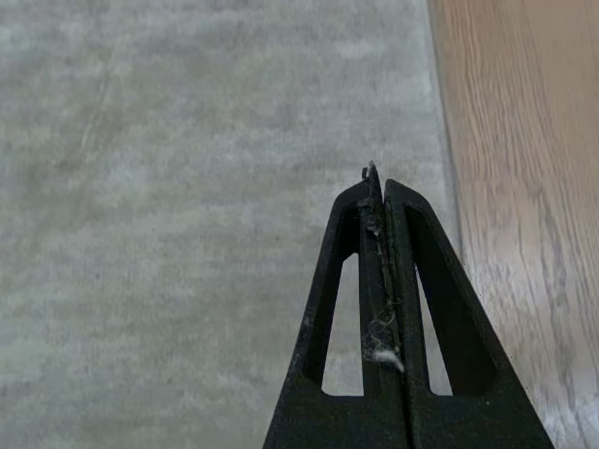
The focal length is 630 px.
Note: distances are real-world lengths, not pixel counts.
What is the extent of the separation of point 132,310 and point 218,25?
1.366 feet

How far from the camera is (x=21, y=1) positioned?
0.928 metres

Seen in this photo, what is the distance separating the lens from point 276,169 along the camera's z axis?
79.3cm

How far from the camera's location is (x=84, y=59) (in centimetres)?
88.1

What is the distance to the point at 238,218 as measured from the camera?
2.532ft

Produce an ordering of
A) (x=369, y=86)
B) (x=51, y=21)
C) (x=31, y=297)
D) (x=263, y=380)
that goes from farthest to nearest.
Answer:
(x=51, y=21)
(x=369, y=86)
(x=31, y=297)
(x=263, y=380)

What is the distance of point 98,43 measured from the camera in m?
0.890

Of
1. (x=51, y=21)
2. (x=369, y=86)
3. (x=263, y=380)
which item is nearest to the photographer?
(x=263, y=380)

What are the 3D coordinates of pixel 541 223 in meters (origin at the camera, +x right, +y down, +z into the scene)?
(0.293, -0.001, 0.745)

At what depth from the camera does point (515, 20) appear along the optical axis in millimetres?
860

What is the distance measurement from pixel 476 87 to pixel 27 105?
60.4 centimetres

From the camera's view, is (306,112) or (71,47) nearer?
(306,112)

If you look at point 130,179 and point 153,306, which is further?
point 130,179

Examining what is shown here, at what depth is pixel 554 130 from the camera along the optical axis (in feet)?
2.592

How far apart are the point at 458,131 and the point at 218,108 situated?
31.6 cm

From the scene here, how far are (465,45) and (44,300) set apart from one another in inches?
25.09

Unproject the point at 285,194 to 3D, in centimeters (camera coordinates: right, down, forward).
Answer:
(-1.7, -3.5, 77.9)

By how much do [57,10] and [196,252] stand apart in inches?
17.31

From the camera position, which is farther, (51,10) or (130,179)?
(51,10)

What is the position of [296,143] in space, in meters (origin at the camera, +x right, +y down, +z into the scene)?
(-0.004, -0.102, 0.805)

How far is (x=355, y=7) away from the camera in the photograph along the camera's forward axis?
88.1cm

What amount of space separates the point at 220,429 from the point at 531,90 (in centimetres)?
57.8

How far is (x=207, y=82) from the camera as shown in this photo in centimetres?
85.1
